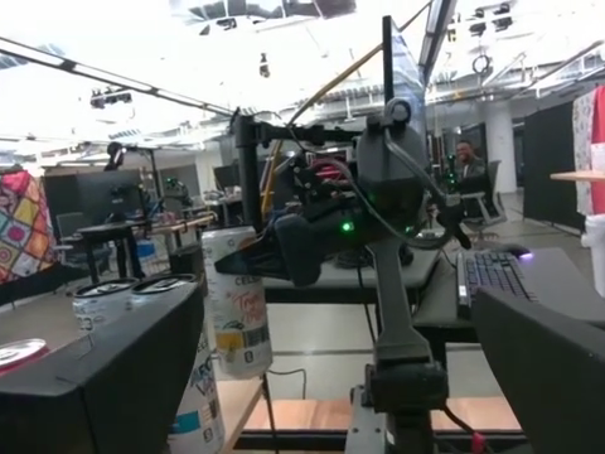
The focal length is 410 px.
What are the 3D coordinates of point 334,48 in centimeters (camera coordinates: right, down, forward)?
(37.0, -205.4, 470.8)

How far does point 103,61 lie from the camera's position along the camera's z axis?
3730mm

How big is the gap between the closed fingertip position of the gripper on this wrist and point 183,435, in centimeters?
29.4

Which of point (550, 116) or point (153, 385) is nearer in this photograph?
point (153, 385)

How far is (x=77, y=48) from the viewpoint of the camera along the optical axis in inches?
133.94

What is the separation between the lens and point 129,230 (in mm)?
3901

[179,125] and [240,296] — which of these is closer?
[240,296]

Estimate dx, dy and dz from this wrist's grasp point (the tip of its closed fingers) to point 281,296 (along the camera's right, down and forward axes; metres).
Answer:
(-0.058, 0.142, 0.835)

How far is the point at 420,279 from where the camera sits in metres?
0.84

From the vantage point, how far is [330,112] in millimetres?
4482

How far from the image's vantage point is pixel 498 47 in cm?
481.2

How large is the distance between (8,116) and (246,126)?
203.73 inches

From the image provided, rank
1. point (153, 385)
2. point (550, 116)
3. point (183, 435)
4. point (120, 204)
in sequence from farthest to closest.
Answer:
1. point (550, 116)
2. point (120, 204)
3. point (183, 435)
4. point (153, 385)

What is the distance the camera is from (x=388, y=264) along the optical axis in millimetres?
535

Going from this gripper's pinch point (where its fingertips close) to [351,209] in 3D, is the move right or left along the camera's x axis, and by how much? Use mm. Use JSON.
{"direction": "right", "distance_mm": 37}

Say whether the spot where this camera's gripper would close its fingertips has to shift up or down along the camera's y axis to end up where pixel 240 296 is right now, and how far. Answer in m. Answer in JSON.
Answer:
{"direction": "down", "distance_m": 0.050}

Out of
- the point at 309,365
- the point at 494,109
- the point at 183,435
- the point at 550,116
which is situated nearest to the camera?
the point at 183,435

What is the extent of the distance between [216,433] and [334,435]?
0.26m

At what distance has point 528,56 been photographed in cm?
480.1

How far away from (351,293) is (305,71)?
442.3 centimetres

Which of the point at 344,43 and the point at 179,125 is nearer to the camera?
the point at 344,43

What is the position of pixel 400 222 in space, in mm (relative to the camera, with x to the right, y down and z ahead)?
(94, -4, 394)

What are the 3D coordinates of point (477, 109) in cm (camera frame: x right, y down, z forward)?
(217.2, -146.5, 506.9)

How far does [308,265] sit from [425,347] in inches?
8.93

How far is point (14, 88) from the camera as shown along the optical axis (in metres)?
4.80

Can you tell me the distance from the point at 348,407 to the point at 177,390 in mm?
612

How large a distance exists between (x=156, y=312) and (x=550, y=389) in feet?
0.26
